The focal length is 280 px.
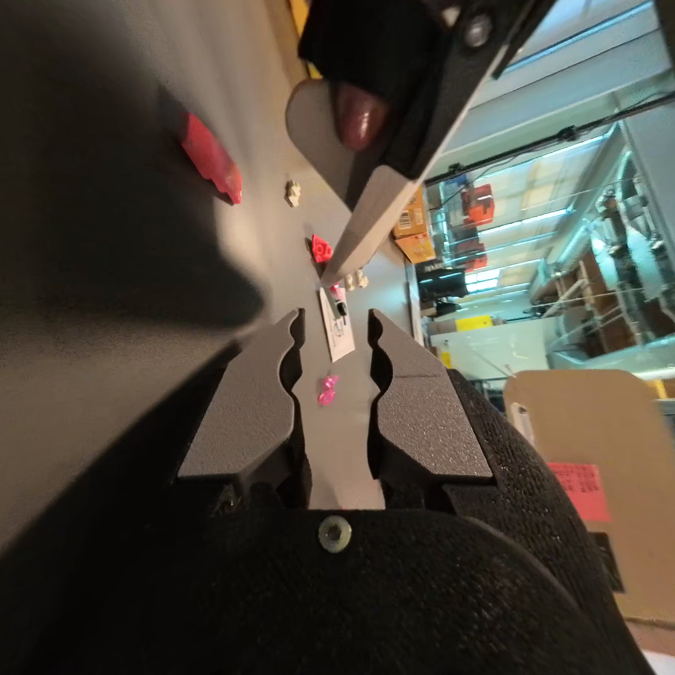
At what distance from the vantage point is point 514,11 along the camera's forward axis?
6.7 centimetres

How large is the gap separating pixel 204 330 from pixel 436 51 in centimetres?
11.5

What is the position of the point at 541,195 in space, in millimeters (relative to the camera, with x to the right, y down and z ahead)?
(3238, -2252, 4485)

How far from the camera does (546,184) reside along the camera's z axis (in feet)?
13.888

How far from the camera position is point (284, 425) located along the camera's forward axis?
0.075 metres

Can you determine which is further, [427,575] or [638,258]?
[638,258]

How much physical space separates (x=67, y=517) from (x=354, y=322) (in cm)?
22.2

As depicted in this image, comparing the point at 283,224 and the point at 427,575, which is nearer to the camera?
the point at 427,575

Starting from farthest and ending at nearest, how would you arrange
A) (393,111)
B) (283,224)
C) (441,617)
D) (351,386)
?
(351,386) > (283,224) > (393,111) > (441,617)

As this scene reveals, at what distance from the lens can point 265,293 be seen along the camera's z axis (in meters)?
0.148

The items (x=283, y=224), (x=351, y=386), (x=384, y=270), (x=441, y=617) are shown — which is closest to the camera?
(x=441, y=617)

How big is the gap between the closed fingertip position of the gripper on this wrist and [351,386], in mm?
101

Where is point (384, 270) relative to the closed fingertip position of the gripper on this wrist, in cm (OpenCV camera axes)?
(6.9, -8.6, 26.7)

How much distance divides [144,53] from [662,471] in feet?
2.382

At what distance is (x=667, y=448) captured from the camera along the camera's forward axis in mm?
443

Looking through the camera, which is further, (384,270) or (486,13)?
(384,270)

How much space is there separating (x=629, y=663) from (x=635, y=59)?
14.027 ft

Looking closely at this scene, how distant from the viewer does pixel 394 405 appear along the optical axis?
81 mm

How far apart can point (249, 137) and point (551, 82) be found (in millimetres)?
4048

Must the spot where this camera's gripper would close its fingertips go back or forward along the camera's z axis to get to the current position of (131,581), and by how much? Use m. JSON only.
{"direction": "back", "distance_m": 0.108}

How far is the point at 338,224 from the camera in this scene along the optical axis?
0.266m

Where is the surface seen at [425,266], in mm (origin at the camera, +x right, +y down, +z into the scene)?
(1434, -1153, 4611)

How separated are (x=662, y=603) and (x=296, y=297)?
63.1 cm

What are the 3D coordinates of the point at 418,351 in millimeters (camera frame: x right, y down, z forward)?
(30, 5, 103)

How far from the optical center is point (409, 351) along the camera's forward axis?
102mm

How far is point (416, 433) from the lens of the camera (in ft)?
0.239

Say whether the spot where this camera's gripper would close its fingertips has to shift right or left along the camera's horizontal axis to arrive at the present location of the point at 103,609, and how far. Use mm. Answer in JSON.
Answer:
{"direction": "left", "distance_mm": 35}
